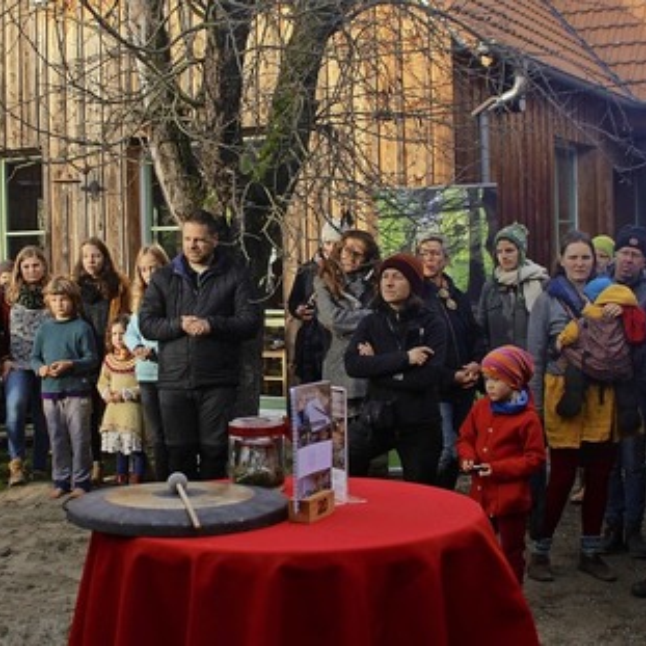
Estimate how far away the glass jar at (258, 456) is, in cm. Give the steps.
Edge pixels: (257, 415), (257, 486)
True size: about 23.5 cm
Apparent size = 486 - 415 = 71 px
Focal length: about 1190 px
Depth = focal length * true size / apparent size = 1190 * 23.5 / 71 = 393.9 cm
